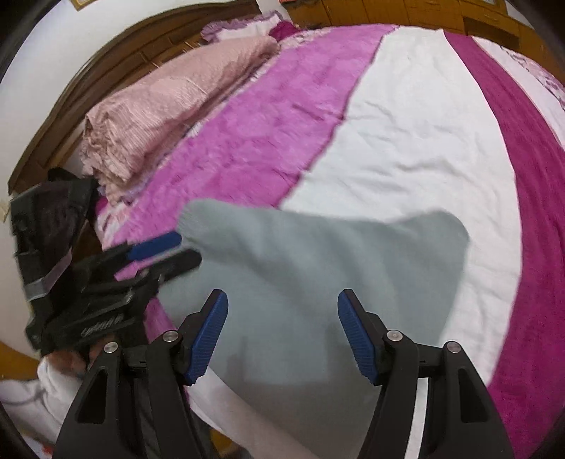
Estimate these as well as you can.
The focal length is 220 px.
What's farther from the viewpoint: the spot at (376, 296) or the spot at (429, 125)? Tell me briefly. The spot at (429, 125), by depth.
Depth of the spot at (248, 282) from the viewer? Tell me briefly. About 8.5 inches from the camera.
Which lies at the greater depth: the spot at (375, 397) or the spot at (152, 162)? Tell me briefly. Looks like the spot at (152, 162).
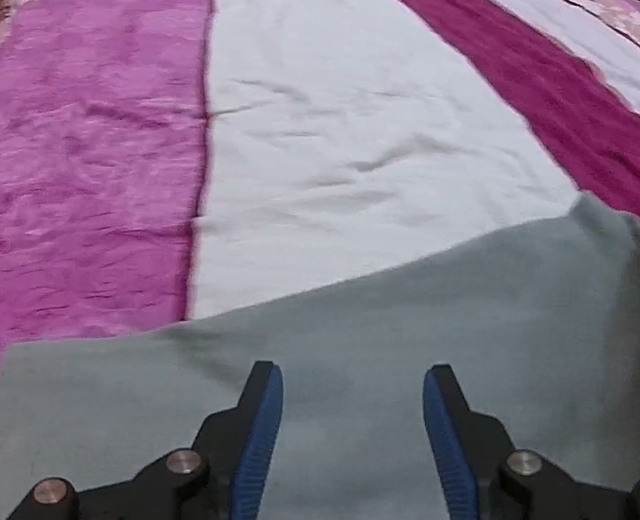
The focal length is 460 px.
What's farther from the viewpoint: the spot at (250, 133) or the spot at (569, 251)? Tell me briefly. The spot at (250, 133), by depth.
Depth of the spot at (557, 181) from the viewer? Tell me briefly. About 12.5 inches from the camera.
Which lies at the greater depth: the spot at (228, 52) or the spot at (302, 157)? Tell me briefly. Looks like the spot at (228, 52).
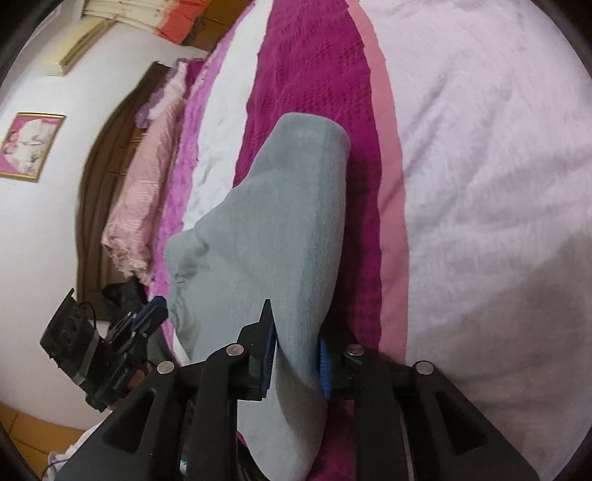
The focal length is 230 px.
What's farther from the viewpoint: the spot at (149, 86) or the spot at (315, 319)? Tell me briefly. The spot at (149, 86), by depth.
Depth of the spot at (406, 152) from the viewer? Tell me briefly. About 2.8 inches from the camera.
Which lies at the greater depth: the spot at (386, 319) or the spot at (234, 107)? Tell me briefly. Looks like the spot at (234, 107).
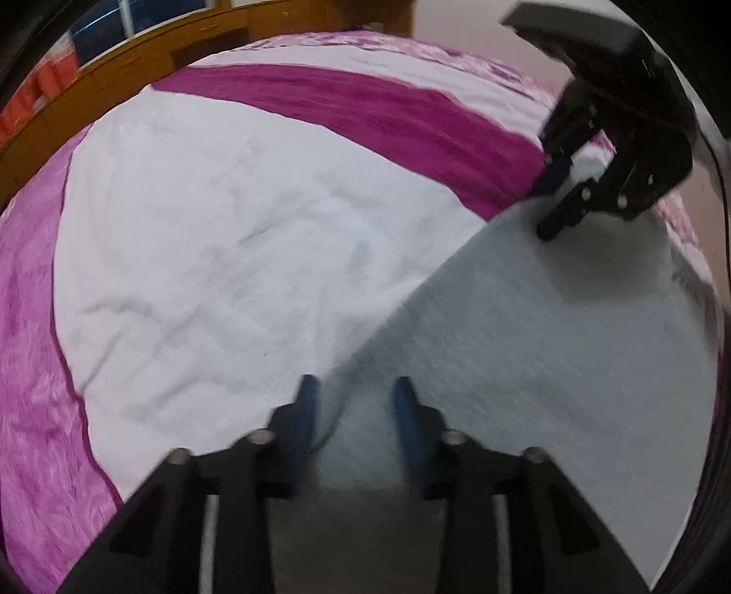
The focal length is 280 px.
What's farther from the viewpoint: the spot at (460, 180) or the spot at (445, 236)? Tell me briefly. The spot at (460, 180), by depth.
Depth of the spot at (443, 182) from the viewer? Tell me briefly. About 6.5 inches from the camera.
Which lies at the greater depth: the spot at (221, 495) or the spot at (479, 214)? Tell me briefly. Looks like the spot at (479, 214).
